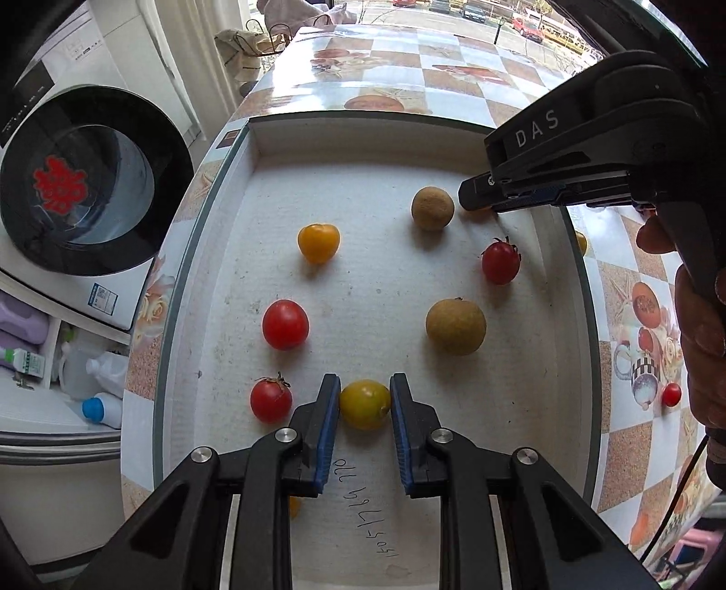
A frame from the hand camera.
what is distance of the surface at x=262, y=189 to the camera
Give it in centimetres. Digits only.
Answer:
17.0
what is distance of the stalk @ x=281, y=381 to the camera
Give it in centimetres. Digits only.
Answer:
12.0
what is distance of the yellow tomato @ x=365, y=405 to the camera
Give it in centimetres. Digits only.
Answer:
10.8
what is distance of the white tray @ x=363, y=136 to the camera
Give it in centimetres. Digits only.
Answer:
16.7
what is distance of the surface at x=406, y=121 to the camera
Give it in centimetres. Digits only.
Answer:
15.5
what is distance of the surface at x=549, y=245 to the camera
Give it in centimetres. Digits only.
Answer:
14.7
